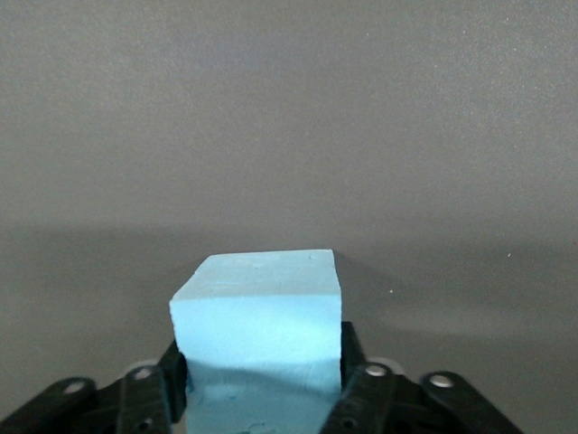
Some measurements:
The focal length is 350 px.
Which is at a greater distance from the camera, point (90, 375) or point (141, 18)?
point (90, 375)

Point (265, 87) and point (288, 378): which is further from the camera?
point (265, 87)

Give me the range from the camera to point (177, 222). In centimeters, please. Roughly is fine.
18

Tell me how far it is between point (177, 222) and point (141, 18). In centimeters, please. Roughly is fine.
10

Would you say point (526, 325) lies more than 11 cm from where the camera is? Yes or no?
yes

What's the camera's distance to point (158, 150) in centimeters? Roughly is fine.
17

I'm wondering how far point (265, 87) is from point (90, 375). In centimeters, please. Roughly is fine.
18

